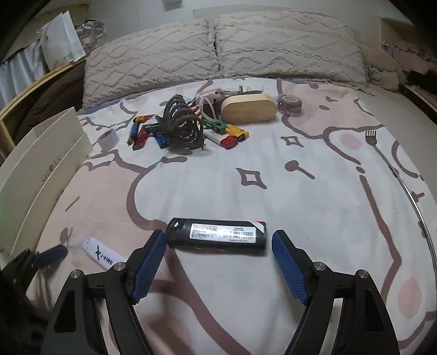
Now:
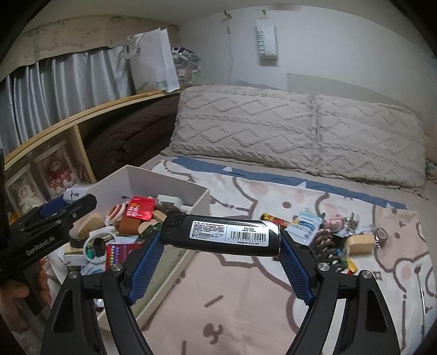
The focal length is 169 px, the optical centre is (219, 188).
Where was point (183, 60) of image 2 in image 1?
[87, 29]
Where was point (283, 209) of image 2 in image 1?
[158, 107]
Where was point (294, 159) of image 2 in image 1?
[189, 73]
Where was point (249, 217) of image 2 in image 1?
[125, 126]
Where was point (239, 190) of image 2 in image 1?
[124, 110]
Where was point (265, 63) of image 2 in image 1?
[170, 8]
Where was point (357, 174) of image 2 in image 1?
[267, 70]
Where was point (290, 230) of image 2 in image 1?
[153, 117]
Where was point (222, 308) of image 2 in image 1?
[75, 208]
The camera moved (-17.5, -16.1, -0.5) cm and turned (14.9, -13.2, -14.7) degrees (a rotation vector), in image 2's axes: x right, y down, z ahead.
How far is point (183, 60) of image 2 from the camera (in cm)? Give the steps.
In image 1: (87, 29)
Lens distortion: too large to triangulate
Estimated depth ≈ 73.2 cm
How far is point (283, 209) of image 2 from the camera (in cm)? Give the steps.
In image 1: (158, 107)
Lens distortion: too large to triangulate
Estimated depth ≈ 40.2 cm
